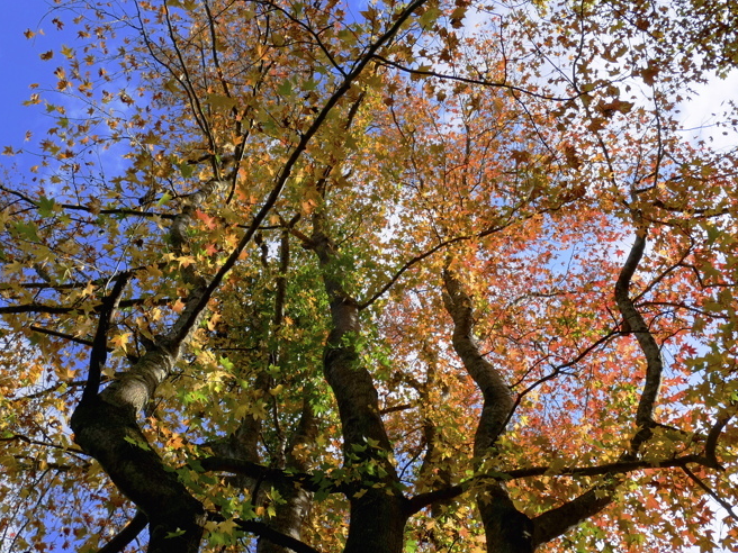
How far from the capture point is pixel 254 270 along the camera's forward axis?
1089 cm

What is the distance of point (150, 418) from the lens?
6.14 metres

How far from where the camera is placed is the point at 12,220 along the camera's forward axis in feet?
20.4

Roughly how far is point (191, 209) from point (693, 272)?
7338 mm

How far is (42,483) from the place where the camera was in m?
6.85

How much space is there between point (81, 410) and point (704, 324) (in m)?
7.43

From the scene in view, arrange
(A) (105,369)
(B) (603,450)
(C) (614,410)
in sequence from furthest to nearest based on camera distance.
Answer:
(C) (614,410)
(B) (603,450)
(A) (105,369)

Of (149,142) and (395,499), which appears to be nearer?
(395,499)

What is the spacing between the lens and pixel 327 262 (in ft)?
32.7

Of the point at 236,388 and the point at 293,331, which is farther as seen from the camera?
the point at 293,331

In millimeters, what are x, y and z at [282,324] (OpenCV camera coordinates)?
(-1564, 854, 10095)

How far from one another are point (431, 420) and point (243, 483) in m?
3.37

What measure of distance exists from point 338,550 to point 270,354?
11.4ft

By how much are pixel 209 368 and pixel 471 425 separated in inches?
258

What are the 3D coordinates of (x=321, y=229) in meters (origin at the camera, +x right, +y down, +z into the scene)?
(-0.97, -0.93, 11.14)

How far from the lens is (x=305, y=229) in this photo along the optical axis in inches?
474

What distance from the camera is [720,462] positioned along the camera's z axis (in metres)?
5.38

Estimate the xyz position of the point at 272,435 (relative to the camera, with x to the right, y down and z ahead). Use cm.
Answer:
(-167, 273, 967)

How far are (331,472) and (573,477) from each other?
2.47 metres

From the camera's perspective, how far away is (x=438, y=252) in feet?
30.9

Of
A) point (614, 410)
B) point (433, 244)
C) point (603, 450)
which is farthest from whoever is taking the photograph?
point (433, 244)

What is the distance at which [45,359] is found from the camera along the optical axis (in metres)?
5.72

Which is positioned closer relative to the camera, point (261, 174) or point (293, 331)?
point (261, 174)
